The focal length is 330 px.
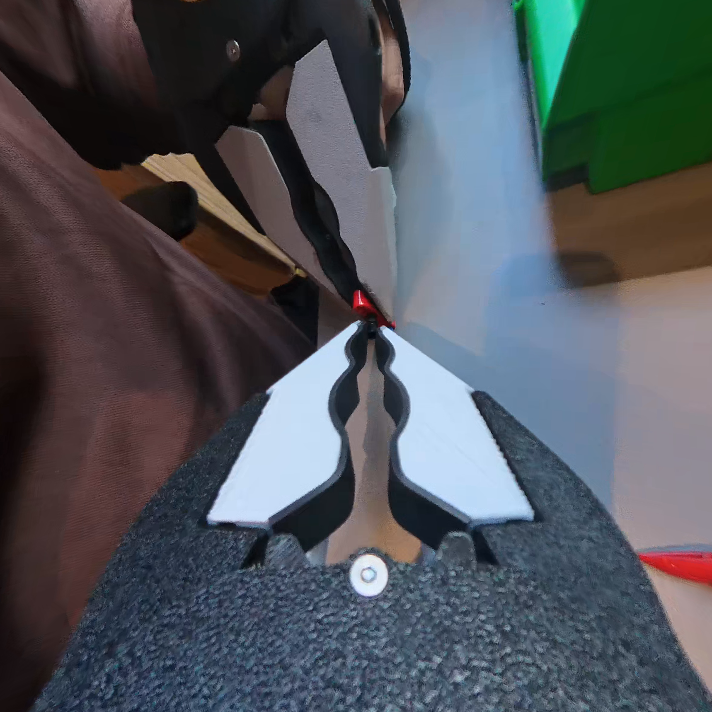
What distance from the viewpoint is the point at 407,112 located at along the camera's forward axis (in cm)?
20.4

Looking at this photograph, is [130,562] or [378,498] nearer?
[130,562]

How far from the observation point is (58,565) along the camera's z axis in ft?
0.52

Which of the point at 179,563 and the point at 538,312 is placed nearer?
the point at 179,563

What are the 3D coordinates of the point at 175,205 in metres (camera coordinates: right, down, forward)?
(-0.200, -0.168, 0.389)

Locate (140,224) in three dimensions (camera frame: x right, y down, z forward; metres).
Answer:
(-0.161, -0.099, 0.264)

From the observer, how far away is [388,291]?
148mm

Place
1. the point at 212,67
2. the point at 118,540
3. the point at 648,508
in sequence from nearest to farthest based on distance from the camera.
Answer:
the point at 648,508 < the point at 212,67 < the point at 118,540

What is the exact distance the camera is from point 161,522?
0.210 ft

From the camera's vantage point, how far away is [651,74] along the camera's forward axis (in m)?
0.09

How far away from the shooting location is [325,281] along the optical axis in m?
0.15

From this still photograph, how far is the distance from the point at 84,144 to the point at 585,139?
373mm

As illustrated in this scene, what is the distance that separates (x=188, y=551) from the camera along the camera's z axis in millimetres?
59

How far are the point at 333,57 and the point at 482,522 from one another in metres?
0.14

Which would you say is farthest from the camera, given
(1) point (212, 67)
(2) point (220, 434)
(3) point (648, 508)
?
(1) point (212, 67)

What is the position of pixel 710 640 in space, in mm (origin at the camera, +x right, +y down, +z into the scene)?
(106, 85, 92)

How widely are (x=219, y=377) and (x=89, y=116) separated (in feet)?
0.82

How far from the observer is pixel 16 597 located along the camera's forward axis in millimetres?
149

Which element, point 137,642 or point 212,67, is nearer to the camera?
point 137,642

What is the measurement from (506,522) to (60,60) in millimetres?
399

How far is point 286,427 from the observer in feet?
0.28

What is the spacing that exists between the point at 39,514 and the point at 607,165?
275 millimetres
